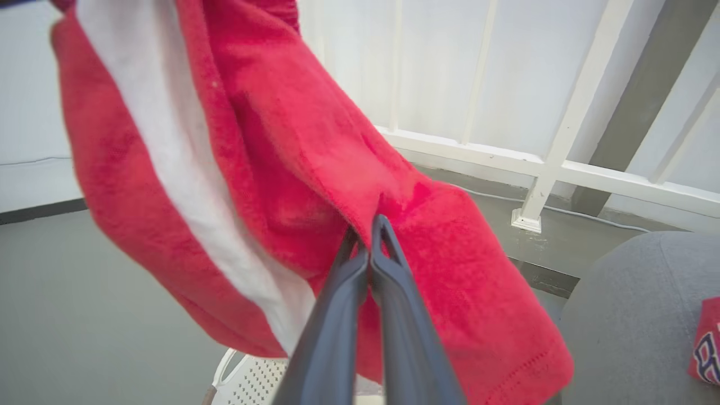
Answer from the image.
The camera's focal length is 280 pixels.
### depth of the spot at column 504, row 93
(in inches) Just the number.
32

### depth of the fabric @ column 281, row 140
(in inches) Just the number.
4

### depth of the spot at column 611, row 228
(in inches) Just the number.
28

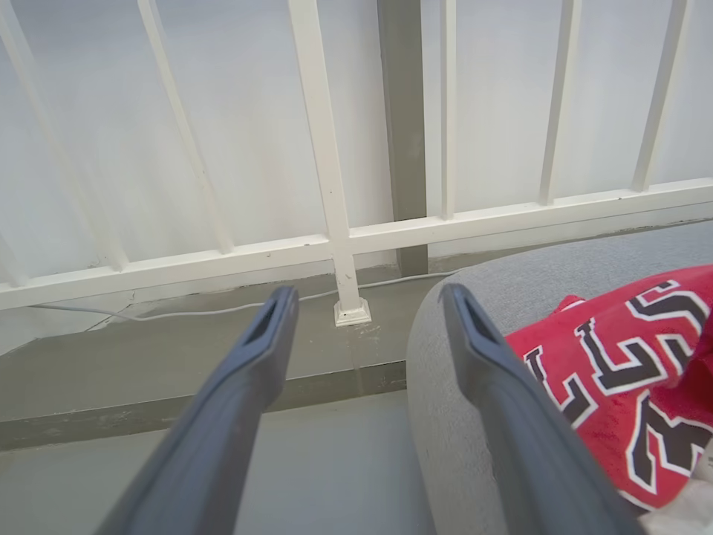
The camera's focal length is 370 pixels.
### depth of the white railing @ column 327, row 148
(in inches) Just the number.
23

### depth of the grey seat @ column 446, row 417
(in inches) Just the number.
12

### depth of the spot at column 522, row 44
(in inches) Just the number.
29

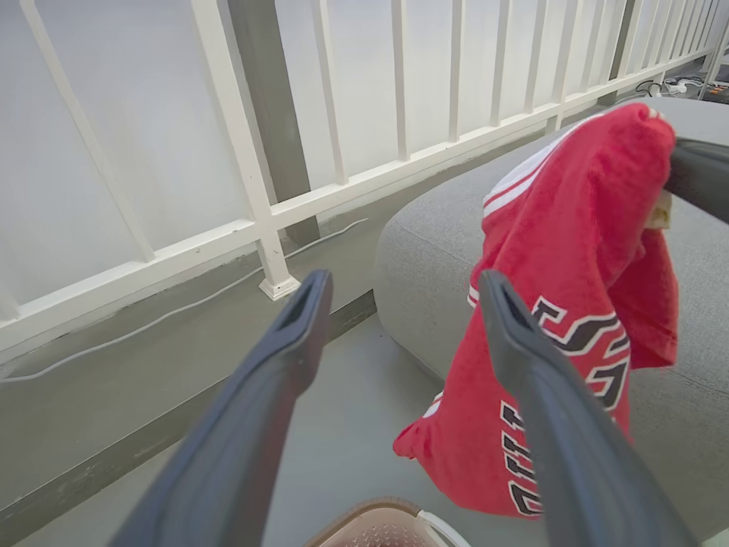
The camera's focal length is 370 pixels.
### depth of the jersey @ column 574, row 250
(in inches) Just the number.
5

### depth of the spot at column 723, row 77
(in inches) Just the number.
76

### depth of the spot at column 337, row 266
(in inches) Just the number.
36

